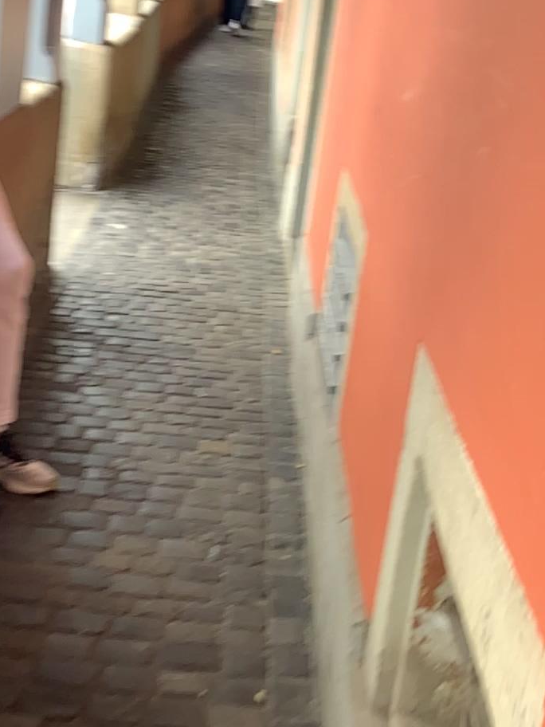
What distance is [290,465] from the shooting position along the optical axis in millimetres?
3346

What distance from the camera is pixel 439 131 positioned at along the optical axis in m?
1.82

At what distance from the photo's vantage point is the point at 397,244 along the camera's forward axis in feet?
7.83

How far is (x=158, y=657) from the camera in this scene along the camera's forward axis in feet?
7.94

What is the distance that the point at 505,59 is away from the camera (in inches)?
57.3

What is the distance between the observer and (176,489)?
3169 millimetres

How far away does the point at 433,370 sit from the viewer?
1.64 meters

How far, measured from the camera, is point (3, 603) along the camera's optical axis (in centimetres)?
255

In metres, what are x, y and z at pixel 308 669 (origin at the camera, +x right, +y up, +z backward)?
(0.07, -0.58, -2.42)

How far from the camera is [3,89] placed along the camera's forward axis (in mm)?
3801

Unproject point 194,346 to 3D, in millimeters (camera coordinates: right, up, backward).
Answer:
(-263, 58, -4289)

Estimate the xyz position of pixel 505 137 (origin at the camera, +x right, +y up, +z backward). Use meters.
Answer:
(0.26, 0.25, -1.42)
